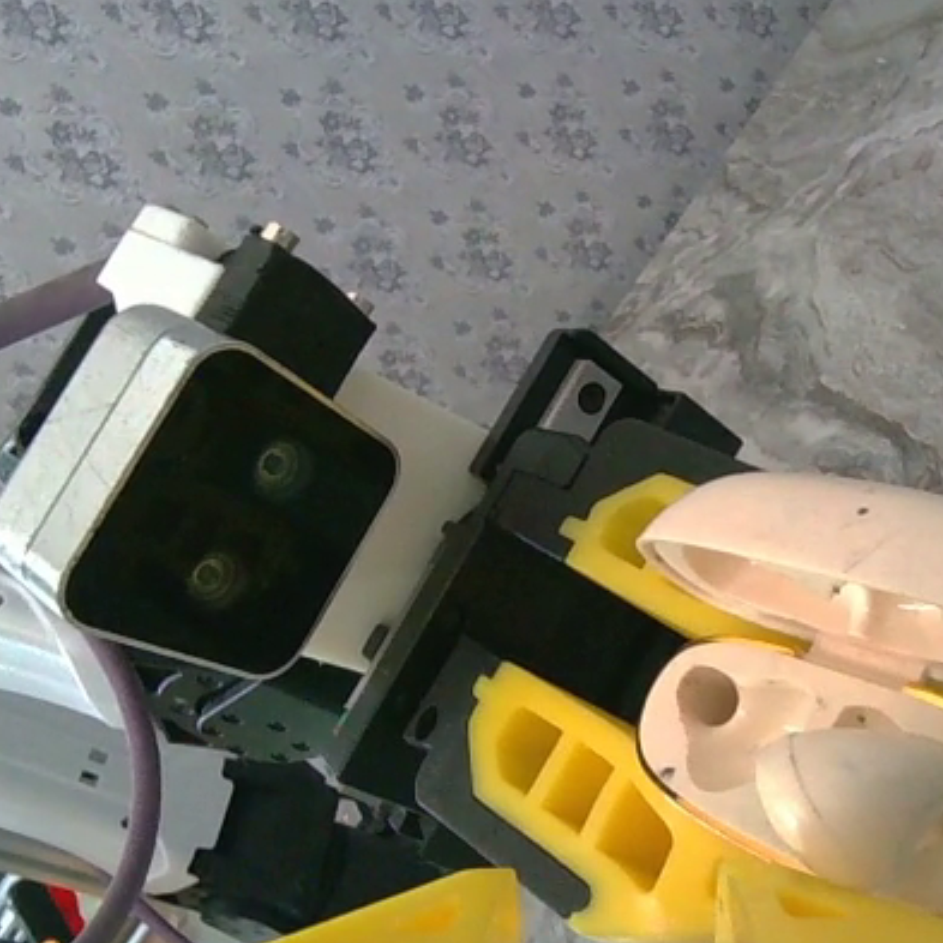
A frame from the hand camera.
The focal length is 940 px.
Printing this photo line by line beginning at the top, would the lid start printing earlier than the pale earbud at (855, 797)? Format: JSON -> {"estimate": "yes"}
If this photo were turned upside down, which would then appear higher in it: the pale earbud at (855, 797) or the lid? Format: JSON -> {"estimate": "the pale earbud"}
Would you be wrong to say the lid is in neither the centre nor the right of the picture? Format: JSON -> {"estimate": "yes"}
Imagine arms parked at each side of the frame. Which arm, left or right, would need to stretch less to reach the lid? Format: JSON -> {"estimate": "right"}
